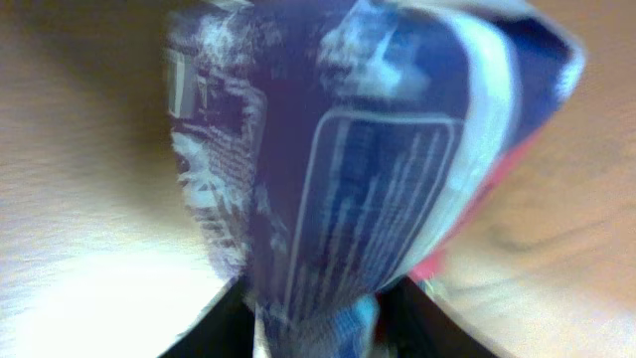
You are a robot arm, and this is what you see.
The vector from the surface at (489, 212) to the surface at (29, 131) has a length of 28.8 centimeters.
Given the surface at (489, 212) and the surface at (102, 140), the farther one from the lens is the surface at (489, 212).
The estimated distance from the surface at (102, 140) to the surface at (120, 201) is 2.9 centimeters.
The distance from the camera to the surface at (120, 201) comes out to 14.9 centimeters.
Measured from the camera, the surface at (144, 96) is 15.2 centimeters away.
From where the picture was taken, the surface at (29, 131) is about 13.3 centimeters away.
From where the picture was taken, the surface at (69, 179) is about 14.1 centimeters away.
